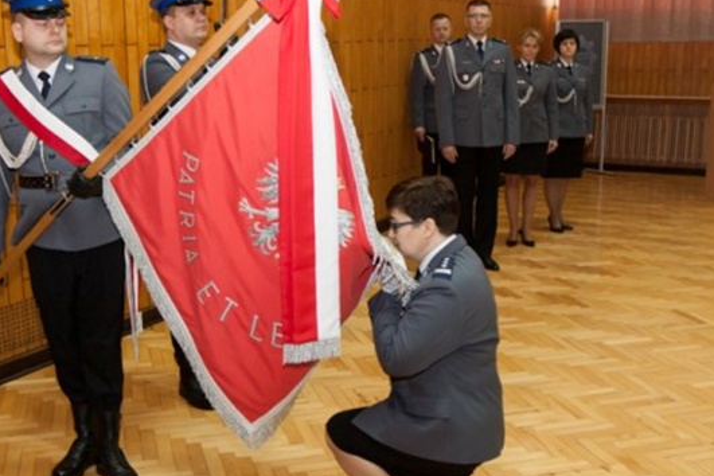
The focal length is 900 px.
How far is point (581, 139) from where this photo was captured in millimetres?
6997

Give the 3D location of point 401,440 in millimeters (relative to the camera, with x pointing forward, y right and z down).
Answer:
(2470, 120, 552)

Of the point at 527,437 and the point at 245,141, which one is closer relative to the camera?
the point at 245,141

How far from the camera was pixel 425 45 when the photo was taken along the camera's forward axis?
7.82 m

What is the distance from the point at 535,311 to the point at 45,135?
3.07m

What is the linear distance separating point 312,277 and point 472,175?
3.86 m

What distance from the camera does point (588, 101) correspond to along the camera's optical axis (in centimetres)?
703

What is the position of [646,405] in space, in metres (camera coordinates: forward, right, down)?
(3.72, 1.17, 0.68)

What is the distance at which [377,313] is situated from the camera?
8.08 feet

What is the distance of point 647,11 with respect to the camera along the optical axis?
33.2 feet

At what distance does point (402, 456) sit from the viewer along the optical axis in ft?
8.14

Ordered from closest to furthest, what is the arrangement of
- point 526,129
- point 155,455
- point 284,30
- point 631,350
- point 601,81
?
1. point 284,30
2. point 155,455
3. point 631,350
4. point 526,129
5. point 601,81

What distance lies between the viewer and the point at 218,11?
17.0ft

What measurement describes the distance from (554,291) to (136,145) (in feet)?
11.1

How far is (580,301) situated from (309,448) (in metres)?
2.43

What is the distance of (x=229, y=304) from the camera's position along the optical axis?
2557mm

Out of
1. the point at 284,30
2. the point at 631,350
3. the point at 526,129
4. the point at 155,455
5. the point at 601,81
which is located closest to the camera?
the point at 284,30

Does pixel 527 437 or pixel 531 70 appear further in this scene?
pixel 531 70

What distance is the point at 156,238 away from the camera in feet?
8.83

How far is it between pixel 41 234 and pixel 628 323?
3172 mm

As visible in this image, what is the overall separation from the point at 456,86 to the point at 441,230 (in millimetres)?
3662

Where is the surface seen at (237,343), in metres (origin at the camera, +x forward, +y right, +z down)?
(2.56, -0.34, 0.30)

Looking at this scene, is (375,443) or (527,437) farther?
(527,437)
